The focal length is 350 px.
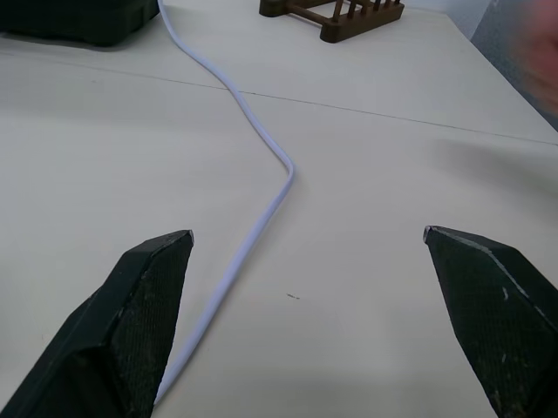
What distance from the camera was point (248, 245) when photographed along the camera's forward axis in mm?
163

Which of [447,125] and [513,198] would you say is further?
[447,125]

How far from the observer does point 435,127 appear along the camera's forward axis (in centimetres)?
28.7

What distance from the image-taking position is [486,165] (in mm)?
253

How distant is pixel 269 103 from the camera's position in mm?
278

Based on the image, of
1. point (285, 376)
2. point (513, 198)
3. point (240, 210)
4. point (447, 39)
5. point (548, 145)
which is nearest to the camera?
point (285, 376)

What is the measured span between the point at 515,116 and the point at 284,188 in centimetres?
27.0

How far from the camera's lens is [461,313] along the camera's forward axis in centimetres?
8.2

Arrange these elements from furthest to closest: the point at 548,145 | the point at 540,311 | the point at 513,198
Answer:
the point at 548,145 → the point at 513,198 → the point at 540,311

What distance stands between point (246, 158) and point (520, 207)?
0.591 ft

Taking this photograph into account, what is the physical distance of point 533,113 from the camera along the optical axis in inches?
13.31

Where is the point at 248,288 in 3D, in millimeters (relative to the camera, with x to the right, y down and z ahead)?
(-11, 35, 151)

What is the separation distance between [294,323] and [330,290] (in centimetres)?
2.4

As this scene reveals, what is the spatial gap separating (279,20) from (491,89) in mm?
263

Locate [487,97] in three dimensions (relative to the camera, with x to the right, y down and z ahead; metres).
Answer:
(0.221, -0.115, 0.352)

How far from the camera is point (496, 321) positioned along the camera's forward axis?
0.070m

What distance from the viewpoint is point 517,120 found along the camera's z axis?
0.321 metres

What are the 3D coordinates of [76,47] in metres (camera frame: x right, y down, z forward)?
(-0.178, -0.145, 0.306)

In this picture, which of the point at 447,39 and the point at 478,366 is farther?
the point at 447,39

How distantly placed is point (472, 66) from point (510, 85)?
0.174 ft

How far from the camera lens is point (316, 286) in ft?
0.510

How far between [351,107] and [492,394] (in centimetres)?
25.7

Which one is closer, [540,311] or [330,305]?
[540,311]
